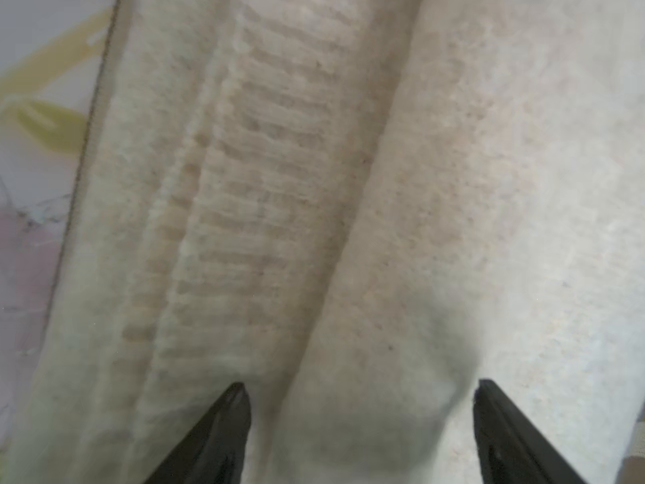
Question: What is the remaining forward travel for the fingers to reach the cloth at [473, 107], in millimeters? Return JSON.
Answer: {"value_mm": 17}

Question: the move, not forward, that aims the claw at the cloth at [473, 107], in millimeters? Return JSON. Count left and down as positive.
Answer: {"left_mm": -26, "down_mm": -73}

